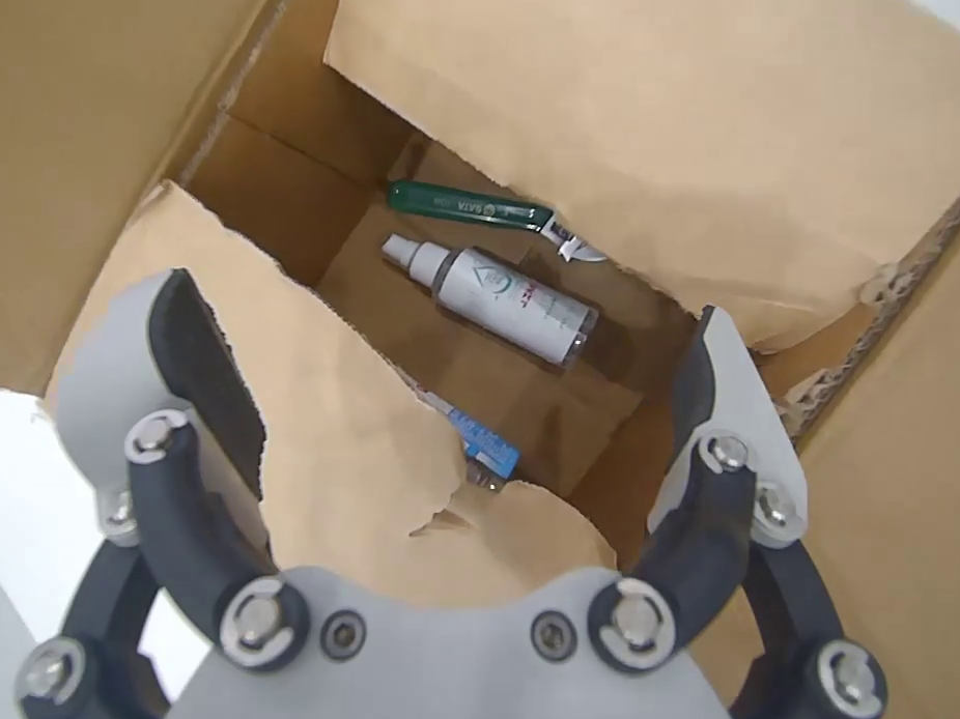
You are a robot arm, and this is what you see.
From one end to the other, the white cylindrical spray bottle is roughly 141 mm.
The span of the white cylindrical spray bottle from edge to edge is 38 mm.
